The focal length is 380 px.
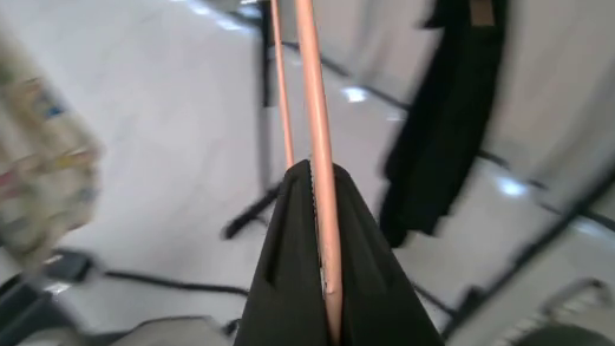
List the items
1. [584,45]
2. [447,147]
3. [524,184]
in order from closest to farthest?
[447,147]
[584,45]
[524,184]

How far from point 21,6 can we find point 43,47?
1.620 feet

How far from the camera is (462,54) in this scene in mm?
535

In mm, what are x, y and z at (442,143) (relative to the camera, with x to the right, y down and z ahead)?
(192, -42, 562)

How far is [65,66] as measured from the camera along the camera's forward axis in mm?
1792

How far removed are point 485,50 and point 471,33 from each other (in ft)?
0.128

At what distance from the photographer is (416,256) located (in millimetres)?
1304

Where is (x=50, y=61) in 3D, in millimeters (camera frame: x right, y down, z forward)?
(-1284, -555, 1808)

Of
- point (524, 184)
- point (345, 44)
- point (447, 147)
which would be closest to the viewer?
point (447, 147)

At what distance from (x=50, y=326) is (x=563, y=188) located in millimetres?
1562

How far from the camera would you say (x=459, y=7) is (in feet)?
1.812

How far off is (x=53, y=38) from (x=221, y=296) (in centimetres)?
172.2

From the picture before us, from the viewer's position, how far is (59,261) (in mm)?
1133

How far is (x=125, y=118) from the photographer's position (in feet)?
5.281

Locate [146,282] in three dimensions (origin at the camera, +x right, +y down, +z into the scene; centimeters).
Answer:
(-50.9, 34.8, 116.4)

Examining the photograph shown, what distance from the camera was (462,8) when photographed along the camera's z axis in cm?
54.6

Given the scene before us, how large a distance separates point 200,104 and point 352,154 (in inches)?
28.19

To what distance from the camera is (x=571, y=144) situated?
1.323 meters

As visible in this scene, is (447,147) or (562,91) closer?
(447,147)

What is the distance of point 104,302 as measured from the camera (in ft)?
3.644

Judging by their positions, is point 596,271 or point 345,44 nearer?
point 596,271

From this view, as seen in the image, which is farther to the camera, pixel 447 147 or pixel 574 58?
pixel 574 58

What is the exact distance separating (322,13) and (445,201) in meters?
1.453
